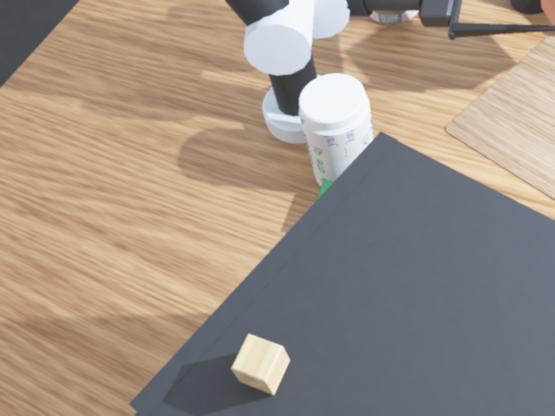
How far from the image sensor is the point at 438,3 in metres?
0.812

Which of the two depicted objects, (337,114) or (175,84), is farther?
(175,84)

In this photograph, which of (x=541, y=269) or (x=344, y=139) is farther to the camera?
(x=344, y=139)

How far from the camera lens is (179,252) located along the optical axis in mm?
892

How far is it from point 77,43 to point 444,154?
67.6cm

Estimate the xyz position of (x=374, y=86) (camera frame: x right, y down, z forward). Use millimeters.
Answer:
(141, -177, 985)

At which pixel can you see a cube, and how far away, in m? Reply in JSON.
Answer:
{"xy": [260, 364], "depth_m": 0.415}

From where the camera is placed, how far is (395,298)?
448 millimetres

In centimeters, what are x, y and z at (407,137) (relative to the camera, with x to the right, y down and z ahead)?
(17.6, -9.6, 92.1)

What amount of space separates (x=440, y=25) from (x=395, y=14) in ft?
0.696

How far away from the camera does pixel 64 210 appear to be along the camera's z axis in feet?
3.196

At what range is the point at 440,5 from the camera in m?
0.810

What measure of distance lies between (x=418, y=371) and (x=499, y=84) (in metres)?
0.624

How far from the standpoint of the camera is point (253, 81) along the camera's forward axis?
3.416 ft

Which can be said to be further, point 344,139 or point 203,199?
point 203,199

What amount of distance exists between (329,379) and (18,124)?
2.772 ft

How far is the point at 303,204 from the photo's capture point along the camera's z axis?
89.4cm

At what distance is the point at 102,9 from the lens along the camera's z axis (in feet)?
4.019
